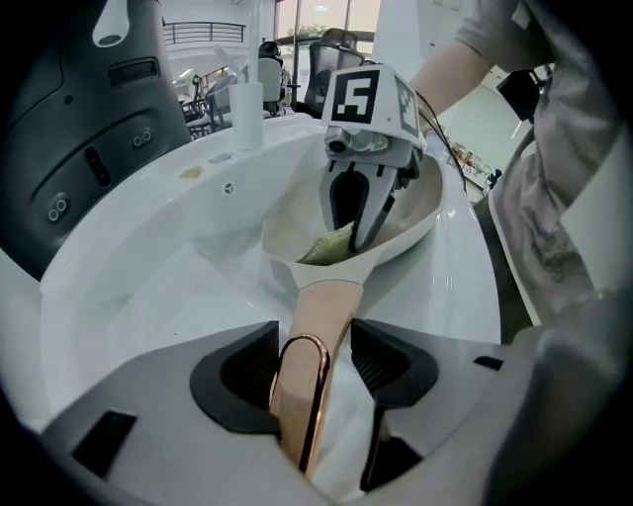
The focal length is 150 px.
is there a scrubber here
yes
Between point (211,154) and point (438,262), which is further from where the shot was taken?
point (211,154)
I want to know how far point (278,173) is from the camera. In cm, please.
28.4 cm
